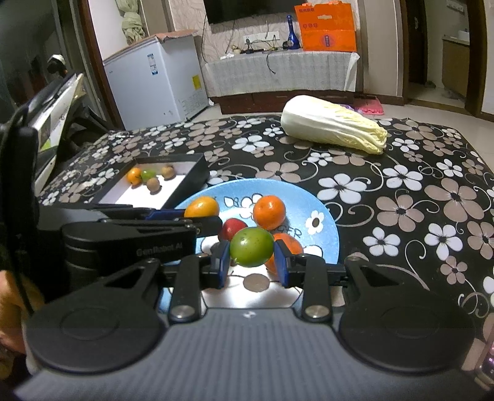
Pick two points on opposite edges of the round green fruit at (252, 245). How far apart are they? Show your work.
True size ≈ 2.6 cm
Edge pixels: (252, 227), (252, 267)
Size in the image = 267 − 227 = 40 px
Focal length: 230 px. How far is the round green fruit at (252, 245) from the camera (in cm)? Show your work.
Distance = focal length × true size / size in the image = 230 × 2.6 / 40 = 14.9 cm
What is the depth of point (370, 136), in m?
0.350
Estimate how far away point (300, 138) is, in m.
0.438
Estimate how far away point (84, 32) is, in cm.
143.8
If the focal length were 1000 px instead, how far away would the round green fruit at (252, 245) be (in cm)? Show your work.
Distance = focal length × true size / size in the image = 1000 × 2.6 / 40 = 65.0 cm
